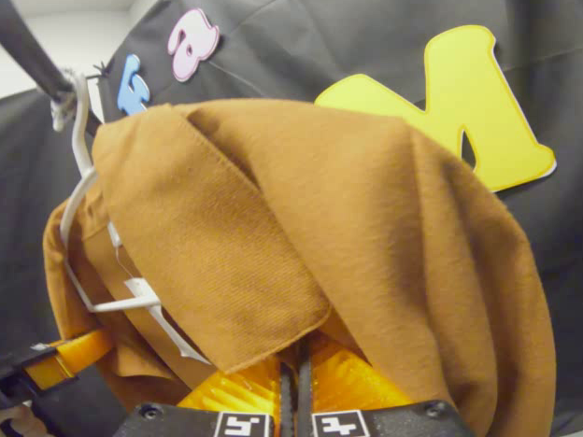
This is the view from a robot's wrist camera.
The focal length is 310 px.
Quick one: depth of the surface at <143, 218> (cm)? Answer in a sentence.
The surface at <143, 218> sits 11.0 cm from the camera.
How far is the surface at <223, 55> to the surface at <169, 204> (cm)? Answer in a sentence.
The Euclidean distance from the surface at <223, 55> to the surface at <169, 204> measures 68.2 cm.
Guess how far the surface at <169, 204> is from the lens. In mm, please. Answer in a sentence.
The distance from the camera to the surface at <169, 204> is 108 mm.
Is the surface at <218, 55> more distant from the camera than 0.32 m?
Yes
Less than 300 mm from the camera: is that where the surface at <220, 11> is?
No
